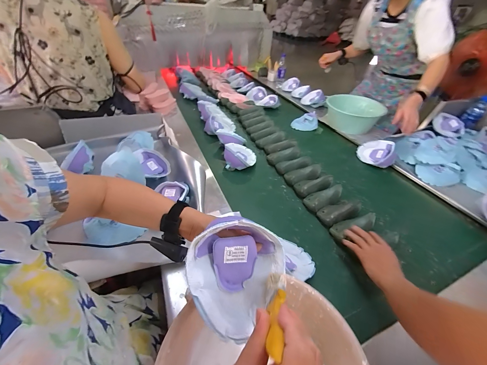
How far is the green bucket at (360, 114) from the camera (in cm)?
127.0
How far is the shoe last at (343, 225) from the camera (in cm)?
67.2
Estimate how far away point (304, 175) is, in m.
0.829
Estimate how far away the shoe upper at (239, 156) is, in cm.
92.5
